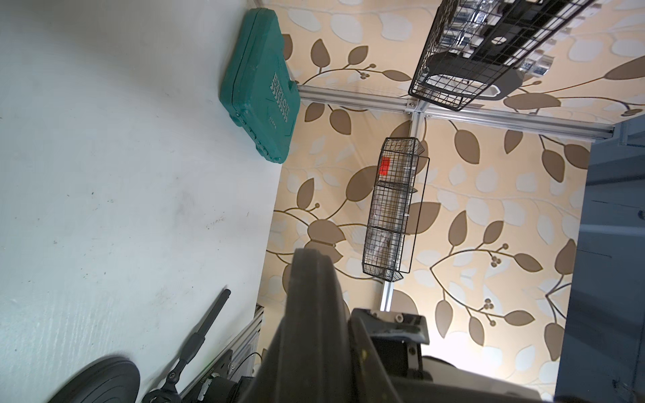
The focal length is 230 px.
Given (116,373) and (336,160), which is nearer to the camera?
(116,373)

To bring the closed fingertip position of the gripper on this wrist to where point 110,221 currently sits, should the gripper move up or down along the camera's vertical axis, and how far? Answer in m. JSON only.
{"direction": "up", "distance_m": 0.030}

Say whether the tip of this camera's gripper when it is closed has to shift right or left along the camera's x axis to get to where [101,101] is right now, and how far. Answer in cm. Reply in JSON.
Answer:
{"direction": "left", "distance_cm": 21.3}

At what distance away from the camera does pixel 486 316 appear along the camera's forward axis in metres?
0.696

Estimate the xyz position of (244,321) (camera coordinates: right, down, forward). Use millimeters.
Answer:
(-225, 328, 652)

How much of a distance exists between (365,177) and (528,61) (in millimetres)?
526

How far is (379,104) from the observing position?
0.752 m

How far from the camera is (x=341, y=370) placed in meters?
0.059

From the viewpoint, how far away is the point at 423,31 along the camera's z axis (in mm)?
462

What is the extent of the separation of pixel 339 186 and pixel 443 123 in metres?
0.393

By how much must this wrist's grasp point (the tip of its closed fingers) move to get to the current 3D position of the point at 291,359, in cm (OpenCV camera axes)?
(-0.8, -1.4, -3.9)

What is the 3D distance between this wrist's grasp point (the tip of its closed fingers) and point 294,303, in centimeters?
3.4

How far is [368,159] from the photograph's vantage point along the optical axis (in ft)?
2.538

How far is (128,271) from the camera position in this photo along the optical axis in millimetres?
273

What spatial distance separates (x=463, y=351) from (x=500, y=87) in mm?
731

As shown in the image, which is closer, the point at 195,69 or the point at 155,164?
the point at 155,164

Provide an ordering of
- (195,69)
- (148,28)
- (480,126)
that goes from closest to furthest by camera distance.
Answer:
(148,28)
(195,69)
(480,126)

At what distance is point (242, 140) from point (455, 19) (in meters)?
0.392

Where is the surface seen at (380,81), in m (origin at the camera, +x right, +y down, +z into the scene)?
(0.174, -0.335, 0.668)

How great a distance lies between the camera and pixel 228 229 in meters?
0.479

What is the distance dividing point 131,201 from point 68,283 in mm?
90

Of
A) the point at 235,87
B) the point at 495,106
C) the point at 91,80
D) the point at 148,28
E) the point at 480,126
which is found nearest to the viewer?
the point at 91,80

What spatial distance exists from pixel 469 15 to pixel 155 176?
393 mm

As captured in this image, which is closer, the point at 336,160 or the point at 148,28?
the point at 148,28

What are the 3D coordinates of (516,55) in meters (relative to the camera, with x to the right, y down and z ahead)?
(0.221, -0.155, 0.254)

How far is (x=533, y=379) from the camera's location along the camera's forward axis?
0.669 m

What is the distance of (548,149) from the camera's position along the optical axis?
27.11 inches
